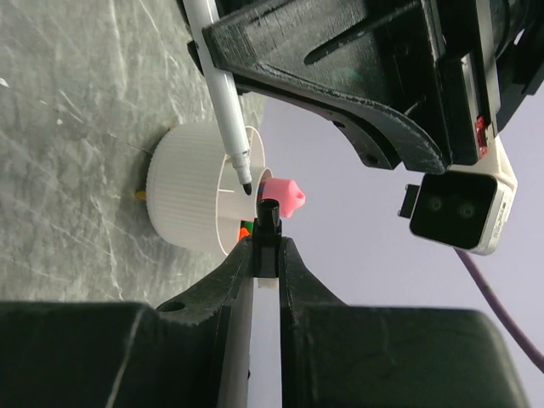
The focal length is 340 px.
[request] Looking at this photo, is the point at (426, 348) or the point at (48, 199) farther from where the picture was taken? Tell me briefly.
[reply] Farther: the point at (48, 199)
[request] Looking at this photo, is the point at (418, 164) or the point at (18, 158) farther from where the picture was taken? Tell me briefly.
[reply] Farther: the point at (18, 158)
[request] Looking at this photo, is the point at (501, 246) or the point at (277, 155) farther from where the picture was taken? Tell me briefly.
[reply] Farther: the point at (277, 155)
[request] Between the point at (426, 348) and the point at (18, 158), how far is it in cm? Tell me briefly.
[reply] Somewhere around 27.1 centimetres.
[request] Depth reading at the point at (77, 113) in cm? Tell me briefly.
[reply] About 26.1 centimetres from the camera.
